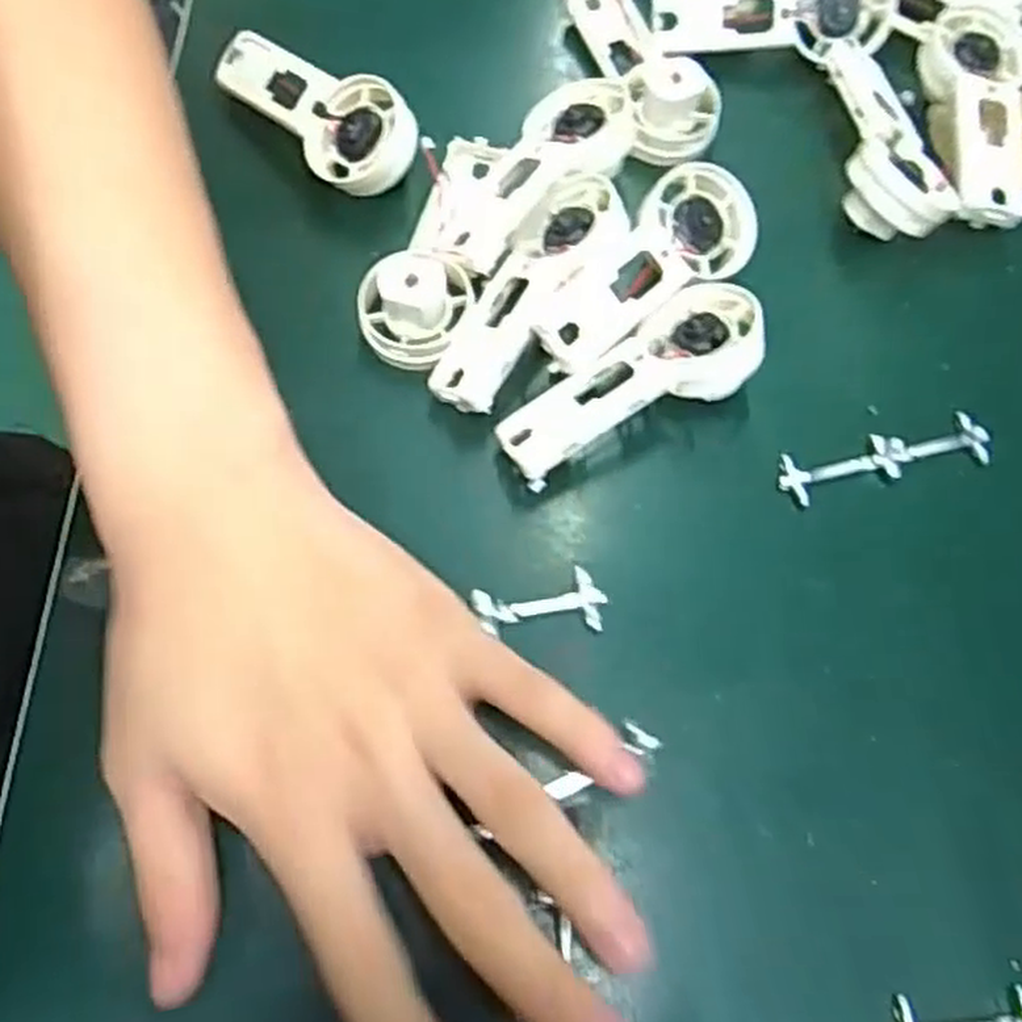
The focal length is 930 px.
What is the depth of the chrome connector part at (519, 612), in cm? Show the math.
Edges: (470, 601), (608, 598)
Actual size ≈ 4.2 cm
Size in the image = √((608 − 470)² + (601 − 598)²) = 138 px
Depth = focal length × actual size / size in the image = 930 × 4.2 / 138 = 28.3 cm
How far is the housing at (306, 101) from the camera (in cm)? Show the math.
Edges: (217, 62), (414, 160)
Actual size ≈ 8.2 cm
Size in the image = √((414 − 217)² + (160 − 62)²) = 220 px
Depth = focal length × actual size / size in the image = 930 × 8.2 / 220 = 34.7 cm
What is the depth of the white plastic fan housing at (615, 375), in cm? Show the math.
Edges: (522, 477), (761, 305)
Actual size ≈ 9.5 cm
Size in the image = √((761 − 522)² + (477 − 305)²) = 294 px
Depth = focal length × actual size / size in the image = 930 × 9.5 / 294 = 30.1 cm
